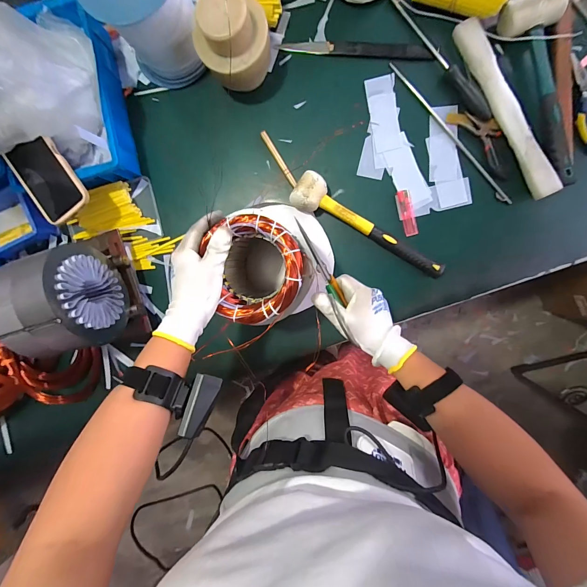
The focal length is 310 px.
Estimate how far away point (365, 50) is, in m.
0.502
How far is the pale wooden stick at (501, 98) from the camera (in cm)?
47.5
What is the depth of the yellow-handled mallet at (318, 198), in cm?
50.7
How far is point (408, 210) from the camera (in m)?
0.518
